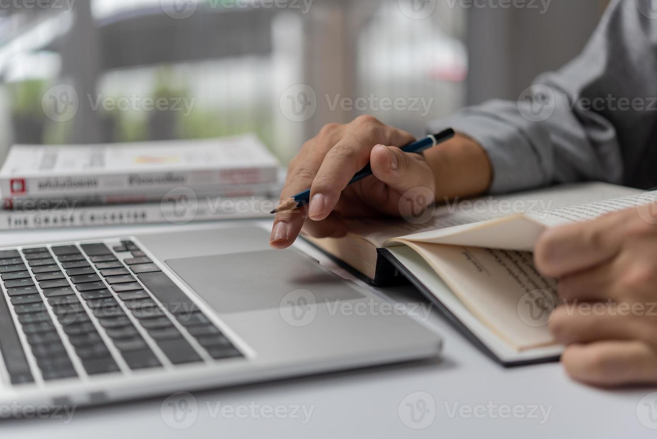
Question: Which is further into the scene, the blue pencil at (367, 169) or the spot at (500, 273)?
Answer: The blue pencil at (367, 169).

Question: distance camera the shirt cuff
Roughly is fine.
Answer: 683mm.

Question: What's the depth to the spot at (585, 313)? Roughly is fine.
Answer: 421mm.

